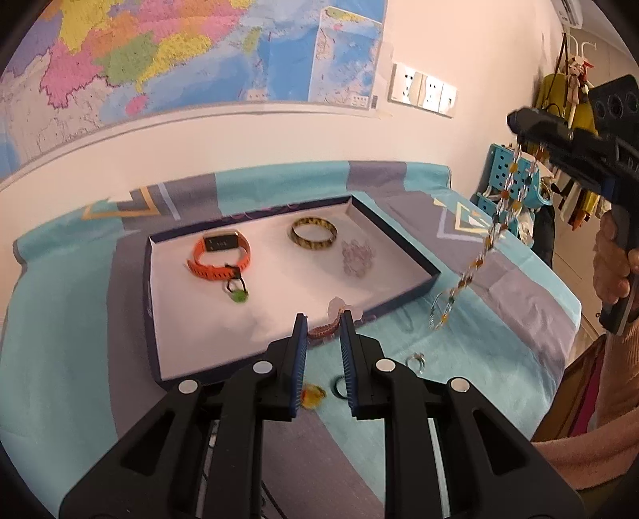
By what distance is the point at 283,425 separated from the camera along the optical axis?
0.496ft

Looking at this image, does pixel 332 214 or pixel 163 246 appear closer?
pixel 163 246

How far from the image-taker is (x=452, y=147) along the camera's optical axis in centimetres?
60.2

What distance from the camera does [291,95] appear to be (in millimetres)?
337

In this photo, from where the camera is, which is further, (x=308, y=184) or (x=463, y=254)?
(x=308, y=184)

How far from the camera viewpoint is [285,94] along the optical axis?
1.087ft

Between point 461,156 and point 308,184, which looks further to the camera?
point 461,156

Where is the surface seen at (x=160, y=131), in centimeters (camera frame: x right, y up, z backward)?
(-23.8, 18.6, -27.0)

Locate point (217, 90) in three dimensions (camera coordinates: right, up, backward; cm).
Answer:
(-15.3, 24.6, -27.6)

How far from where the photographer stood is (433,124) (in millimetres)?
516

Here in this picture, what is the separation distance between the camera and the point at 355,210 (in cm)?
37.2

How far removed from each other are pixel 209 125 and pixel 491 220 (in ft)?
1.968

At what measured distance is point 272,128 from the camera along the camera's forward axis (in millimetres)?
360

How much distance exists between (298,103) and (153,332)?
38.5cm

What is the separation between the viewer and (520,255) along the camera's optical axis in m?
0.375

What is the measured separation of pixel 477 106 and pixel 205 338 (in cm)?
87.8

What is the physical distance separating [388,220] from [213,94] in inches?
13.49

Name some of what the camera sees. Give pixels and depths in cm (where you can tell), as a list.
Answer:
- braided bracelet (323, 330)
- shallow tray (286, 279): 26.2 cm
- beaded necklace (493, 231)
